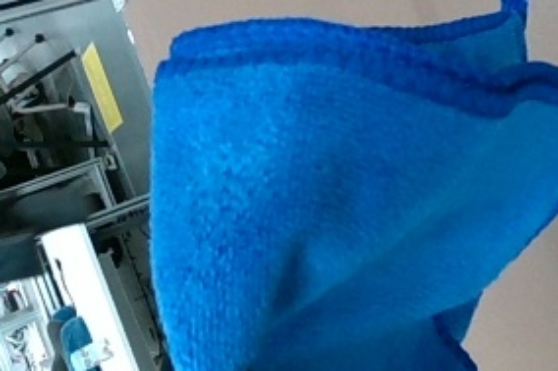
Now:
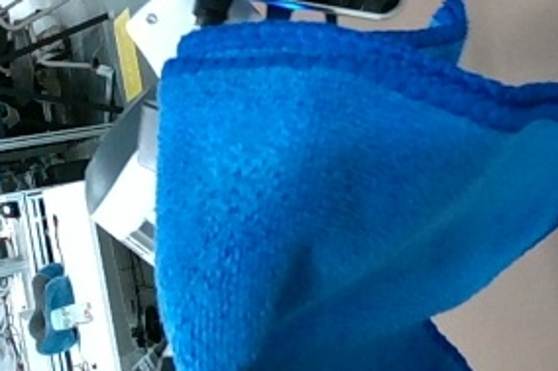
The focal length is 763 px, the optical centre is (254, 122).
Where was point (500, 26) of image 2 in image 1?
[447, 0]
